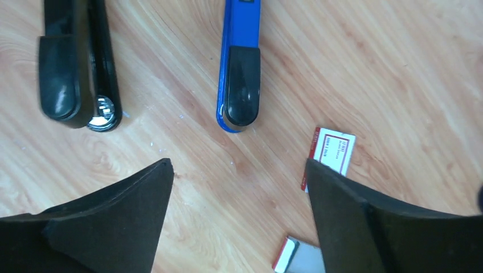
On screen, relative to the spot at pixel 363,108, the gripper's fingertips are lower.
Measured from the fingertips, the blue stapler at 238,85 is 69 millimetres away.
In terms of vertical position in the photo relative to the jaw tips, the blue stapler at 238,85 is further up.
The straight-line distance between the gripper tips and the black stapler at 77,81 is 125 millimetres.
